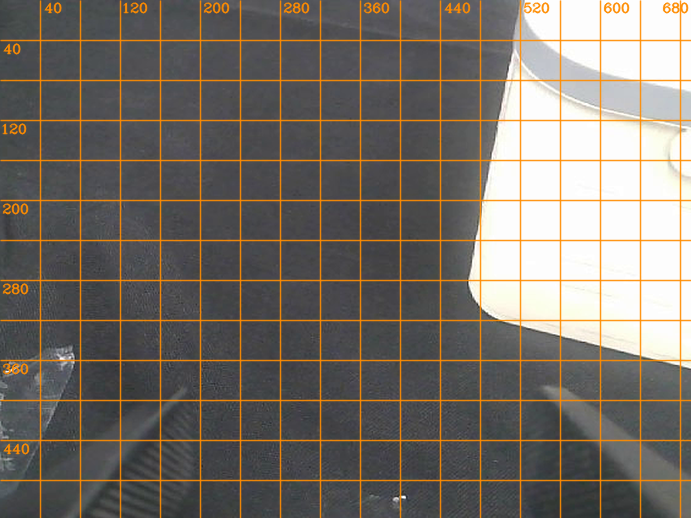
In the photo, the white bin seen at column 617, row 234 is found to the right of the gripper.
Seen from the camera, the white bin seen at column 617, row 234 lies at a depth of 32.7 centimetres.
